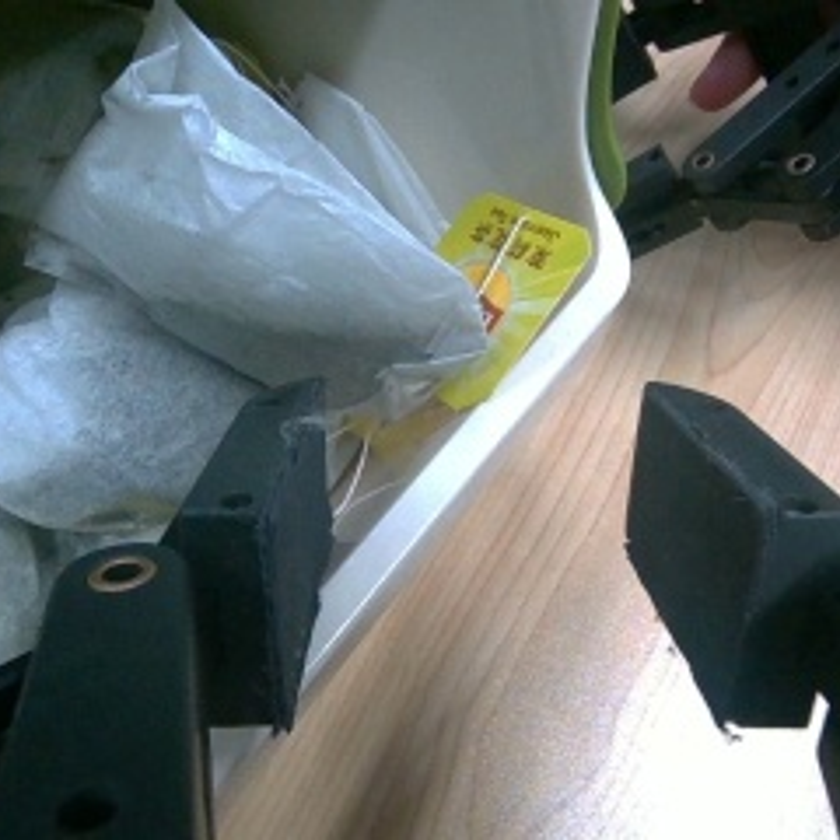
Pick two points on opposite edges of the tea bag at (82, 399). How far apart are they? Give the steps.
True span ≈ 3.3 cm
Endpoints: (7, 510), (142, 313)
Span in the image = sqrt((142 - 7)^2 + (510 - 313)^2) = 239 px
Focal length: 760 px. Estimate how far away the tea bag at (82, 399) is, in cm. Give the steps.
Depth = focal length * true span / span in the image = 760 * 3.3 / 239 = 10.5 cm
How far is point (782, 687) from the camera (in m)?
0.08
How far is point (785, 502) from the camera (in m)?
0.07
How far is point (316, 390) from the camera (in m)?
0.09
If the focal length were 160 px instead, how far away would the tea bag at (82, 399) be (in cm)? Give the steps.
Depth = focal length * true span / span in the image = 160 * 3.3 / 239 = 2.2 cm
